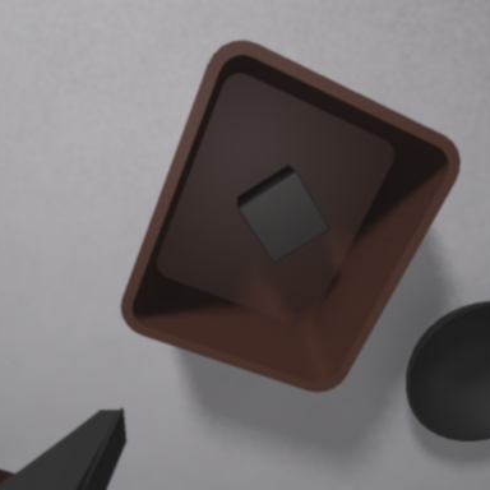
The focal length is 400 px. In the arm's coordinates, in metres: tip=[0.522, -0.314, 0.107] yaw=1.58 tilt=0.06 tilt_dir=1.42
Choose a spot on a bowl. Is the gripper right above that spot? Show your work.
Bowl: at (484, 370)
Going straight down, the gripper lands at: (263, 216)
Offset right in the image: about 0.214 m
Offset up in the image: about -0.156 m
Image right, in the arm's axes = (cos(yaw), sin(yaw)) = (cos(1.58), sin(1.58)) = (-0.009, 1.000)
Image up, in the arm's axes = (-sin(yaw), cos(yaw)) = (-1.000, -0.009)
Move = offset right * image right + offset up * image up = 0.214 * (-0.009, 1.000) + (-0.156) * (-1.000, -0.009) = (0.154, 0.215) m
New position = tip + move = (0.522, -0.314) + (0.154, 0.215) = (0.676, -0.099) m
Length of the move = sqrt(0.154^2 + 0.215^2) = 0.264 m
Lined up (within 0.02 m)? 0.264 >= 0.02, so no
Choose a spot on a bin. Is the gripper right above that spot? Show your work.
Bin: at (322, 281)
Going straight down, the gripper lands at: (263, 216)
Offset right in the image: about 0.054 m
Offset up in the image: about -0.067 m
Image right, in the arm's axes = (cos(yaw), sin(yaw)) = (cos(1.58), sin(1.58)) = (-0.009, 1.000)
Image up, in the arm's axes = (-sin(yaw), cos(yaw)) = (-1.000, -0.009)
Move = offset right * image right + offset up * image up = 0.054 * (-0.009, 1.000) + (-0.067) * (-1.000, -0.009) = (0.067, 0.055) m
New position = tip + move = (0.522, -0.314) + (0.067, 0.055) = (0.589, -0.259) m
Length of the move = sqrt(0.067^2 + 0.055^2) = 0.087 m
Lined up (within 0.02 m)? 0.087 >= 0.02, so no
